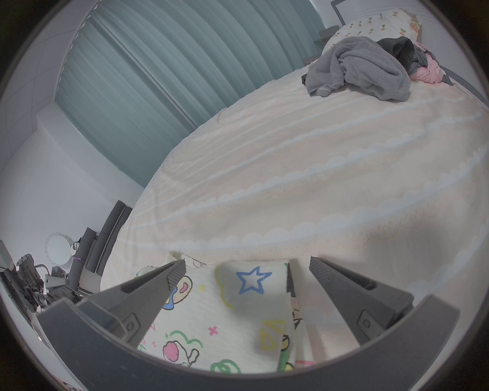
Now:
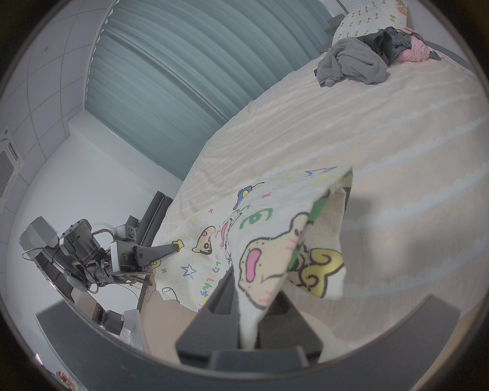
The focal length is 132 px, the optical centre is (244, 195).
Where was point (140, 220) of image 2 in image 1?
[98, 233]
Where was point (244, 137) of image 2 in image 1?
[203, 155]
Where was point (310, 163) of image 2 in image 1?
[297, 251]
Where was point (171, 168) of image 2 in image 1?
[134, 175]
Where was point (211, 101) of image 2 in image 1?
[181, 104]
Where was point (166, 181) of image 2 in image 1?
[128, 190]
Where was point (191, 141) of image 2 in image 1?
[156, 148]
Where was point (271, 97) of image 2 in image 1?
[245, 105]
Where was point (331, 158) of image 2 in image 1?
[345, 253]
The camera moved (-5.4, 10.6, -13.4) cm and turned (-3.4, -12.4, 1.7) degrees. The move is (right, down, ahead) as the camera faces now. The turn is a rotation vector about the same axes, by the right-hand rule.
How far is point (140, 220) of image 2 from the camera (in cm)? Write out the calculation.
Match in image 1: (98, 233)
Lens distortion: too large to triangulate
Depth ≈ 189.1 cm
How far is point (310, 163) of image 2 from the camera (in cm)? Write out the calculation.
Match in image 1: (297, 251)
Lens distortion: too large to triangulate
Depth ≈ 23.5 cm
